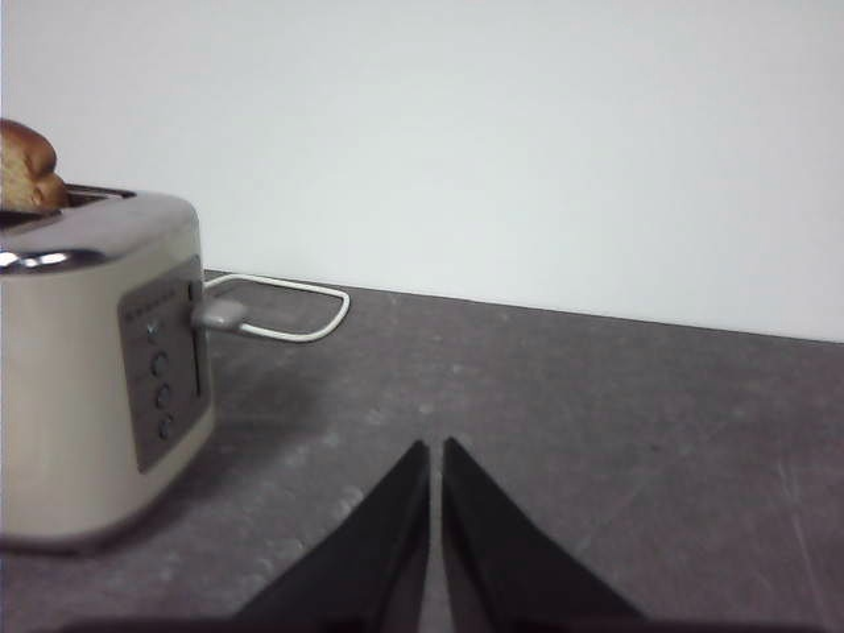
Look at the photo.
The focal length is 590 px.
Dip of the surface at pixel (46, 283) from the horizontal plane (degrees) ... 83
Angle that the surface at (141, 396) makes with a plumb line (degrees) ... 0
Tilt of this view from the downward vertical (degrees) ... 68
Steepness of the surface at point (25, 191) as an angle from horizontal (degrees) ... 85
